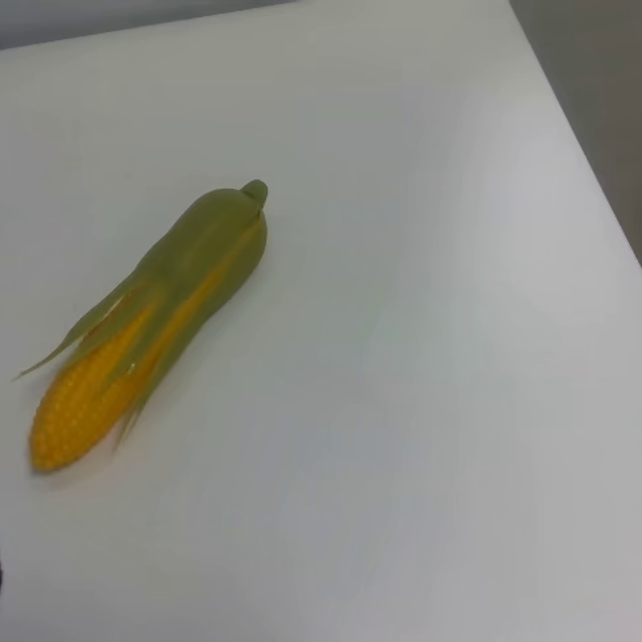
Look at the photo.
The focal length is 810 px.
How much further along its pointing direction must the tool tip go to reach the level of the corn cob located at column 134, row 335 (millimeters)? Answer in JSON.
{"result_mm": 275}
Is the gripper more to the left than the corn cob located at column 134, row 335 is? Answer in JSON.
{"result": false}
